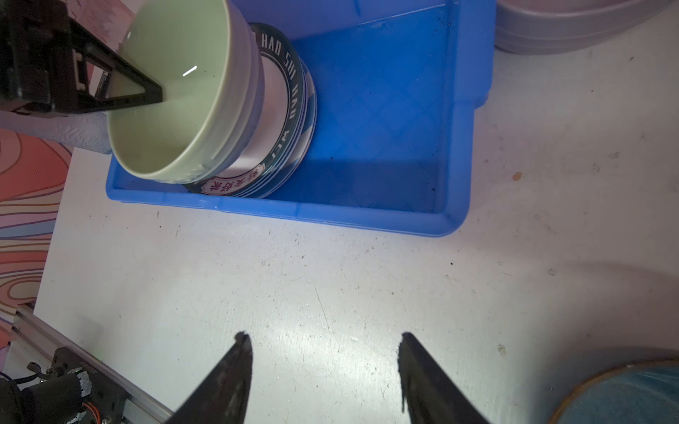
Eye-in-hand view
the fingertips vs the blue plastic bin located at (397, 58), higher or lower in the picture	lower
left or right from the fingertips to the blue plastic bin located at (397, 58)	right
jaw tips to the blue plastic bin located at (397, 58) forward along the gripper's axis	9.3 in
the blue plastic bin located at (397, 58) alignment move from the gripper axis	right: 3.2 in and up: 4.4 in
